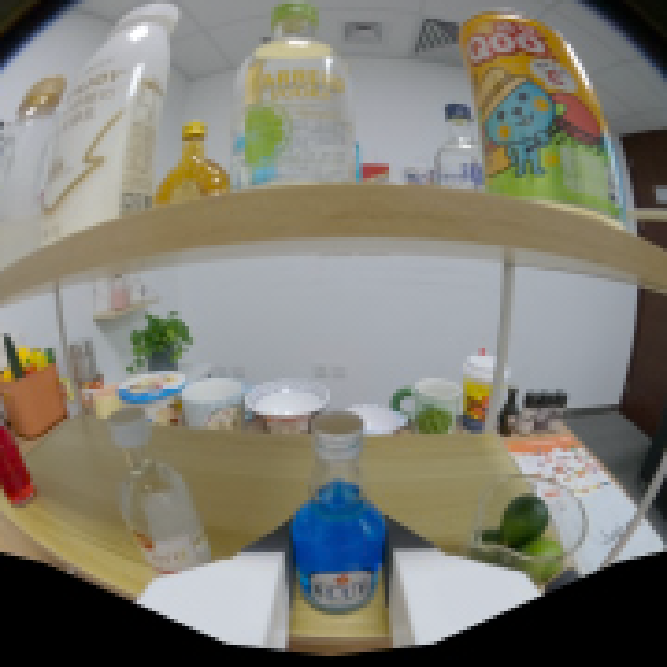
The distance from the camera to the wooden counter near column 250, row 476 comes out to 22.5cm.
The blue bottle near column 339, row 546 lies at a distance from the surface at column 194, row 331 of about 212.9cm.
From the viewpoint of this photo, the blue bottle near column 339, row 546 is 10.4cm away.
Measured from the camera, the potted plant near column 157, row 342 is 125.7cm away.
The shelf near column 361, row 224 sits 6.1cm from the camera.
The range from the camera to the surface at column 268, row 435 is 28.6cm.
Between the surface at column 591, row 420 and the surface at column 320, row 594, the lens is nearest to the surface at column 320, row 594.
